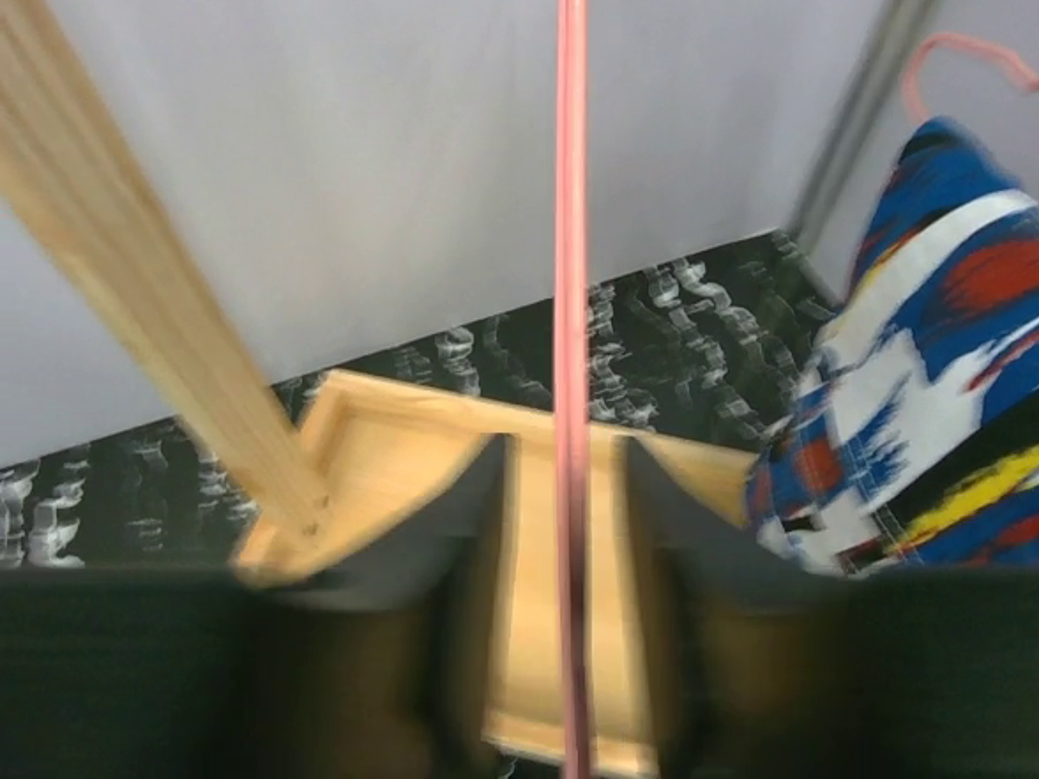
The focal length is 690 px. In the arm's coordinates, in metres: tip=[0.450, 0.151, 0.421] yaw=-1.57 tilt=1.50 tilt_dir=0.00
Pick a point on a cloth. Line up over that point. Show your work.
Cloth: at (956, 433)
Where the gripper would land: (559, 723)
Gap right in the picture ~ 0.152 m
Gap up in the picture ~ 0.061 m
Picture right, in the arm's axes = (cos(yaw), sin(yaw)) = (cos(-1.57), sin(-1.57)) = (0.001, -1.000)
Picture up, in the arm's axes = (-sin(yaw), cos(yaw)) = (1.000, 0.001)
Move = gap right * picture right + gap up * picture up = 0.152 * (0.001, -1.000) + 0.061 * (1.000, 0.001) = (0.061, -0.152) m
Target = tip + move = (0.450, 0.151) + (0.061, -0.152) = (0.511, -0.001) m
Length of the move = sqrt(0.061**2 + (-0.152)**2) = 0.164 m
Lined up before the move (within 0.02 m)? 0.164 >= 0.02, so no
